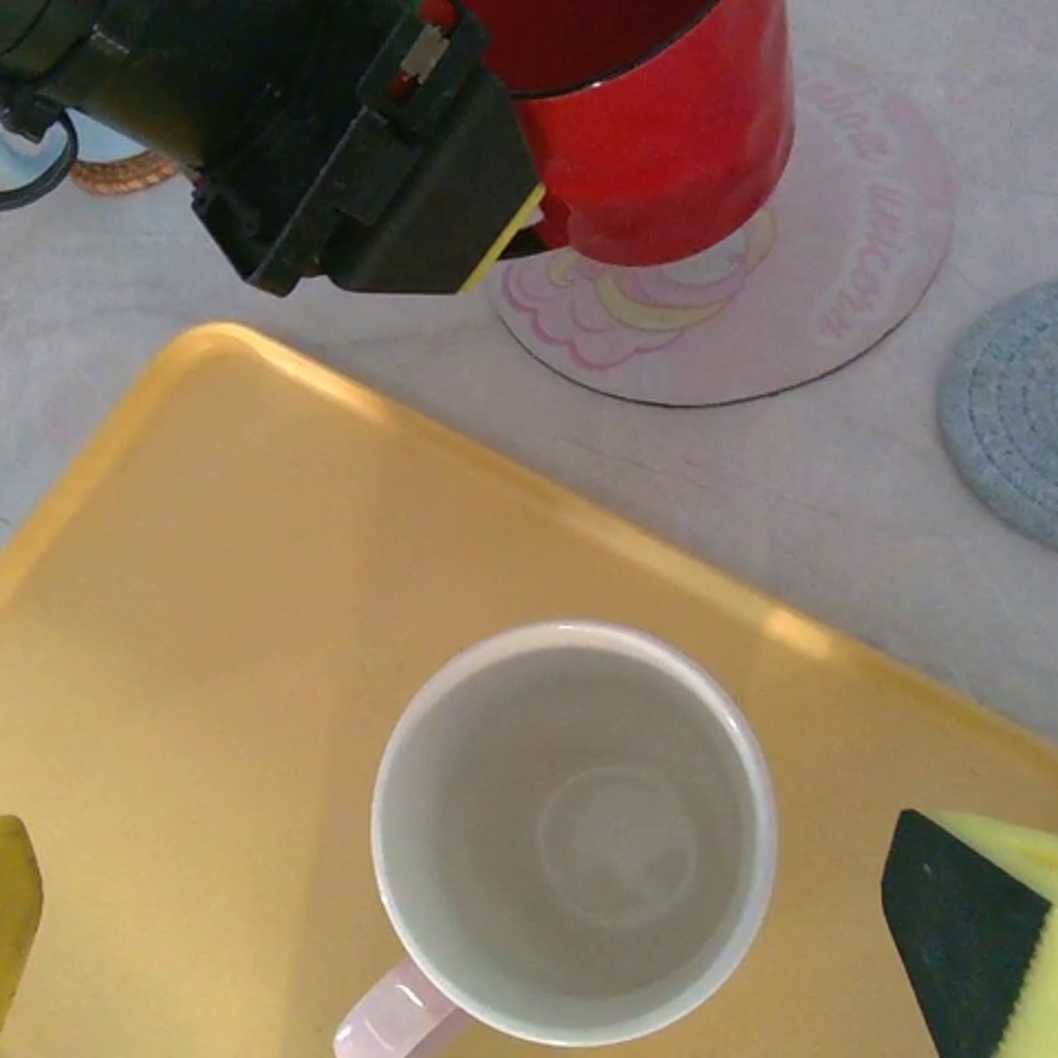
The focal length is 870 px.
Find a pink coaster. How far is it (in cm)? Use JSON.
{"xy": [790, 265], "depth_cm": 32.3}
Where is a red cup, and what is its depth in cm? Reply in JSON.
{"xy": [657, 111], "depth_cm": 21.0}
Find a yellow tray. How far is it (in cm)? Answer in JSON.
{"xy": [195, 618], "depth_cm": 33.5}
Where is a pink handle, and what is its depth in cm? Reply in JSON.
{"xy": [397, 1015], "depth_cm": 18.0}
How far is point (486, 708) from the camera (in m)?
0.206
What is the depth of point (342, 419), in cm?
35.1
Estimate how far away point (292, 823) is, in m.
0.292
